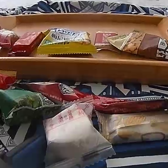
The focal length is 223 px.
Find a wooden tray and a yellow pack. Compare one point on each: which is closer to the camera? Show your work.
Wooden tray: pixel (70, 72), depth ≈ 23.8 cm
Yellow pack: pixel (67, 43), depth ≈ 27.8 cm
Comparison: 23.8 < 27.8
Answer: wooden tray
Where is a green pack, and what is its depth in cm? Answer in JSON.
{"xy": [19, 106], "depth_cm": 15.9}
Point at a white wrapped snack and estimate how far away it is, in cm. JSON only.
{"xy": [72, 134], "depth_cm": 13.7}
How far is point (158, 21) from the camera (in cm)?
43.8
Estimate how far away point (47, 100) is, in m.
0.179
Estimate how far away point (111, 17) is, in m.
0.440
